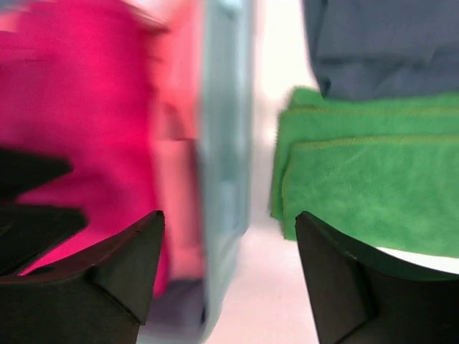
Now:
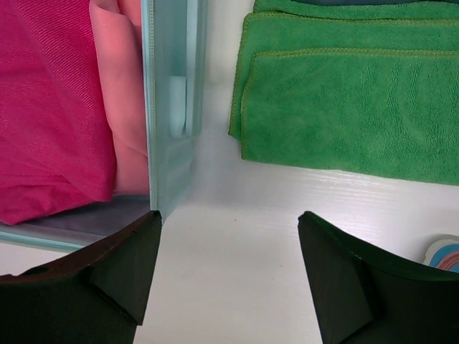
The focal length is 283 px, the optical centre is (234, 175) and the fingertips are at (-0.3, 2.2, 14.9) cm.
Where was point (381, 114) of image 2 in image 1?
[422, 196]
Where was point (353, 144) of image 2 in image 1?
[396, 225]
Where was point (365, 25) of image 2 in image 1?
[396, 115]
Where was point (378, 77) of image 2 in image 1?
[414, 161]
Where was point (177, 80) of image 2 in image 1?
[228, 183]
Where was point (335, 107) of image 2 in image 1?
[374, 190]
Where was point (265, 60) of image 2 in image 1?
[302, 150]
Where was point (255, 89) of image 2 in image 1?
[294, 176]
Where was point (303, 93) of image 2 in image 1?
[341, 178]
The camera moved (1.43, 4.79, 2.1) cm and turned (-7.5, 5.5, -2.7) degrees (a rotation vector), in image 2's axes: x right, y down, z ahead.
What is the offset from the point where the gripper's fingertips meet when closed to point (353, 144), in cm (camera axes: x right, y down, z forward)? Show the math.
Same point in image 1: (396, 225)
Lens distortion: small
Corrected for the turn = (396, 225) rotated by (7.5, -5.5, 2.7) degrees = (358, 192)
Disparity in y = 192 - 144 = 48 px
Pixels from centre = 192 - 175 = 17 px
Depth = (focal length · move down - pixels from centre · move ahead) / disparity = (283 · 4.79 - 17 · 2.1) / 48 = (1355.57 - 35.7) / 48 = 1319.87 / 48 = 27.5 cm
Right of the camera ≈ 11.7 cm
Down from the camera ≈ -3.1 cm
From the fingertips = (right, down, depth) - fingertips = (11.7, -3.1, 27.5) - (-0.3, 2.2, 14.9) = (12.0, -5.3, 12.6) cm
Between the fingers? no
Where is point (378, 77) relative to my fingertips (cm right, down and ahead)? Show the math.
Same point in image 1: (414, 161)
Lens distortion: small
Corrected for the turn = (414, 161) rotated by (7.5, -5.5, 2.7) degrees = (381, 133)
Disparity in y = 133 - 77 = 56 px
Pixels from centre = 133 - 175 = -42 px
Depth = (focal length · move down - pixels from centre · move ahead) / disparity = (283 · 4.79 - (-42) · 2.1) / 56 = (1355.57 - (-88.2)) / 56 = 1443.77 / 56 = 25.8 cm
Right of the camera ≈ 13.2 cm
Down from the camera ≈ -9.1 cm
From the fingertips = (right, down, depth) - fingertips = (13.2, -9.1, 25.8) - (-0.3, 2.2, 14.9) = (13.5, -11.3, 10.9) cm
Between the fingers? no
